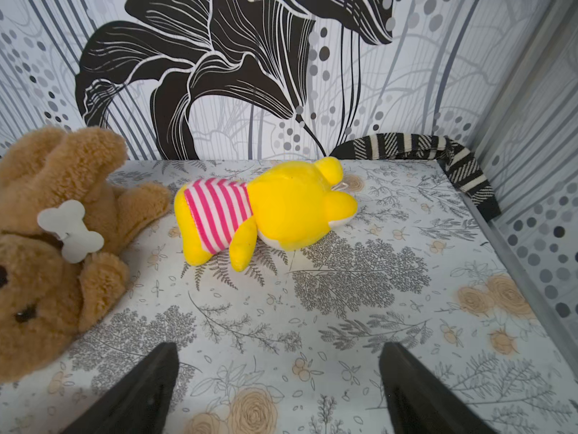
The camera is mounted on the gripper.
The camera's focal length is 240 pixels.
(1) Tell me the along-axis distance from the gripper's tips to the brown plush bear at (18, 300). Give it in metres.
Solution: 0.072m
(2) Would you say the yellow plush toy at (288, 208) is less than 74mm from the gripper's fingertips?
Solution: No
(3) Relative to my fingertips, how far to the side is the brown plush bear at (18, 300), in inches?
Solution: 7.7in left
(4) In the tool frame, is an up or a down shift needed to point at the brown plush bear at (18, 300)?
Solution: Down
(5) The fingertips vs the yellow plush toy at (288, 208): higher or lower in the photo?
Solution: Lower
